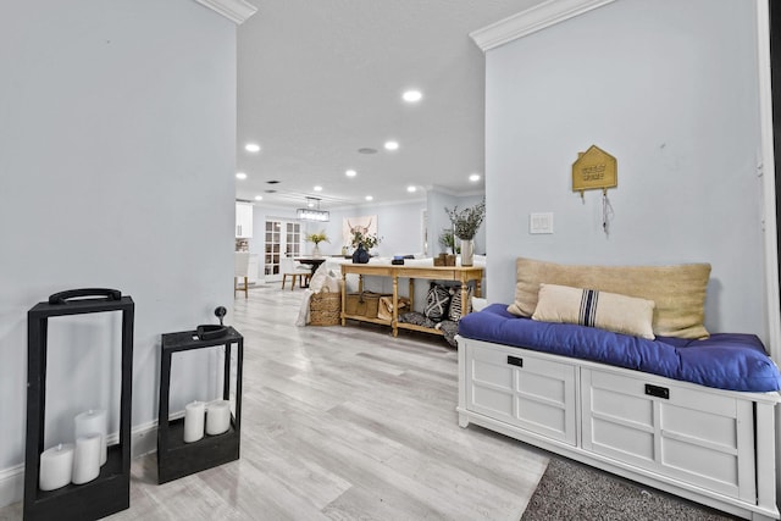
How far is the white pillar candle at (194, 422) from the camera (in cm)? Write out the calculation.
Edge pixels: (195, 401), (193, 442)
True span ~ 18.5 cm
Apparent span = sqrt((195 - 193)**2 + (442 - 401)**2) = 41 px
Focal length ~ 340 px
Depth = focal length * true span / apparent span = 340 * 18.5 / 41 = 153.4 cm
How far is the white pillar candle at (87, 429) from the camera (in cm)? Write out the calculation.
Edge pixels: (101, 409), (101, 466)
True span ~ 22.2 cm
Apparent span = 466 - 409 = 57 px
Depth = focal length * true span / apparent span = 340 * 22.2 / 57 = 132.4 cm
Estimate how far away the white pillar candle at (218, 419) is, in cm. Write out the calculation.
Edge pixels: (218, 399), (218, 435)
True span ~ 16.5 cm
Apparent span = 435 - 399 = 36 px
Depth = focal length * true span / apparent span = 340 * 16.5 / 36 = 155.8 cm
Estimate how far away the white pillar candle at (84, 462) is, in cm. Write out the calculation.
Edge pixels: (89, 435), (84, 484)
True span ~ 17.7 cm
Apparent span = sqrt((89 - 84)**2 + (484 - 435)**2) = 49 px
Depth = focal length * true span / apparent span = 340 * 17.7 / 49 = 122.8 cm
